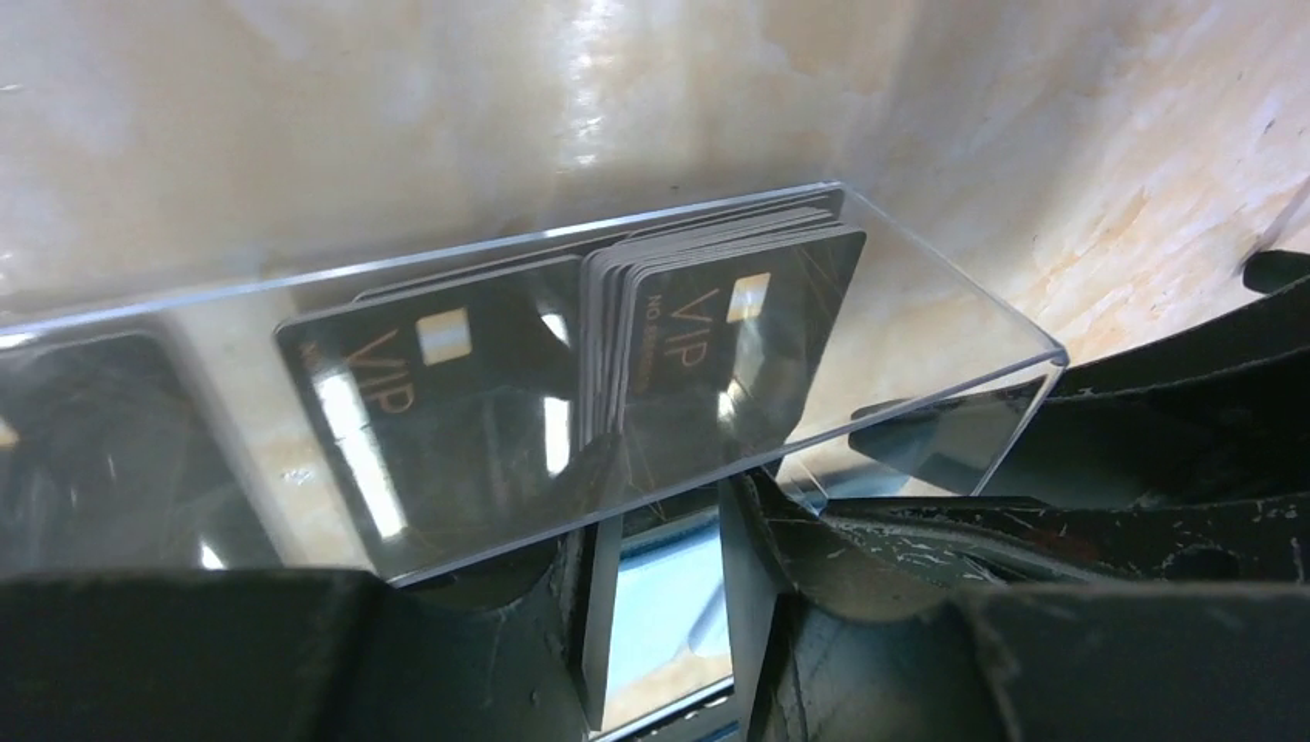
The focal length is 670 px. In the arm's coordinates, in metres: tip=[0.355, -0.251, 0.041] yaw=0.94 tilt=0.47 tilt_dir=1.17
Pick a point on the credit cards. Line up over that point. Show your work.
Credit cards: at (725, 333)
Going straight down, the gripper lands at: (622, 388)
Gap right in the image: about 0.022 m
Gap up in the image: about 0.017 m
Image right, in the arm's axes = (cos(yaw), sin(yaw)) = (cos(0.94), sin(0.94)) = (0.590, 0.808)
Image up, in the arm's axes = (-sin(yaw), cos(yaw)) = (-0.808, 0.590)
Move = gap right * image right + gap up * image up = 0.022 * (0.590, 0.808) + 0.017 * (-0.808, 0.590) = (-0.001, 0.028) m
Goal = tip + move = (0.355, -0.251) + (-0.001, 0.028) = (0.354, -0.223) m
Distance to move = sqrt((-0.001)^2 + 0.028^2) = 0.028 m
Lined up before moving (within 0.02 m)? 0.028 >= 0.02, so no
